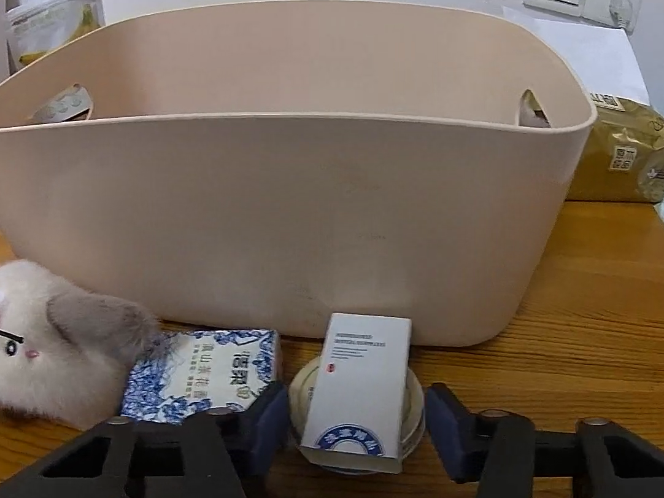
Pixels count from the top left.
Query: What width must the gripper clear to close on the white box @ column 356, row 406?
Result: approx. 0.028 metres
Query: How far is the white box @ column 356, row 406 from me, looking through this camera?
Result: approx. 0.137 metres
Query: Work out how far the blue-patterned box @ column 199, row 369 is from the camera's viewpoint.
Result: approx. 0.174 metres
